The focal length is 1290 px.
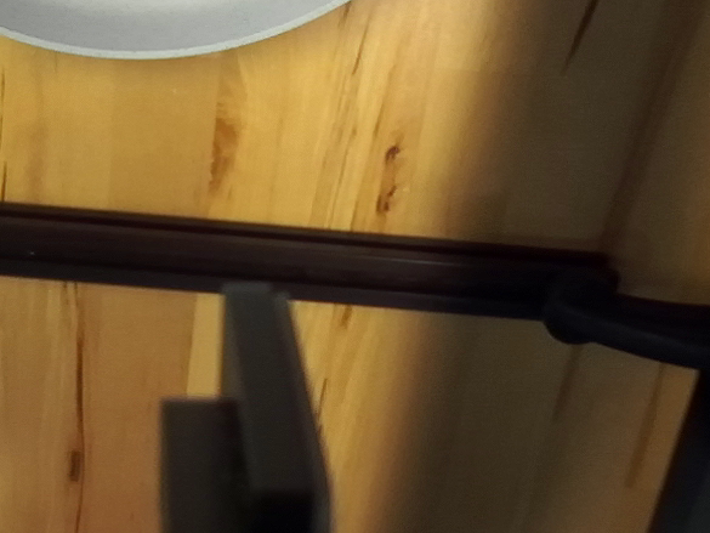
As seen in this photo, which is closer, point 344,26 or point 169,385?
point 344,26

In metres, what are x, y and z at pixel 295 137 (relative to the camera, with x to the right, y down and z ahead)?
(-0.021, -0.044, 0.451)

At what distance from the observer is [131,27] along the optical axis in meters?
0.41

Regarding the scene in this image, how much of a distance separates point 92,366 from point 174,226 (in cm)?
6.5

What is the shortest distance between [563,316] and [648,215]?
49 mm

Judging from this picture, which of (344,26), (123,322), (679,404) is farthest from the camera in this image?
(679,404)

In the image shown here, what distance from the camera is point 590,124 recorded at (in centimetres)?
46.5

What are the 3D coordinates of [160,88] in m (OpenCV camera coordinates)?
(-0.066, -0.060, 0.437)

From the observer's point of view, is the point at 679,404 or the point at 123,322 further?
the point at 679,404

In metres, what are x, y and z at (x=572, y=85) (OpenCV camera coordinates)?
(0.070, -0.060, 0.458)

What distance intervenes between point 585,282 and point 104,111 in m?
0.18

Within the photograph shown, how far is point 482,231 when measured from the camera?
1.569ft

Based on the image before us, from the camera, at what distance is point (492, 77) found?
17.81 inches

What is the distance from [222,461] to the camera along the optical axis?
0.12m

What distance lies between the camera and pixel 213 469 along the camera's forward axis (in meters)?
0.12

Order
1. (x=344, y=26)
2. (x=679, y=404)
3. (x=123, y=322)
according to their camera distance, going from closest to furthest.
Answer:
(x=344, y=26) → (x=123, y=322) → (x=679, y=404)

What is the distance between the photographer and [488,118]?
45.9 centimetres

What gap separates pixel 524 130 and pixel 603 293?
6.3 centimetres

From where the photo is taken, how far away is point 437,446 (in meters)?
0.51

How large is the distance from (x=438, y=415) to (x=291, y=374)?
387mm

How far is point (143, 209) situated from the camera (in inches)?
17.88

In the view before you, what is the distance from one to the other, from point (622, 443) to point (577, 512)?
0.04 m
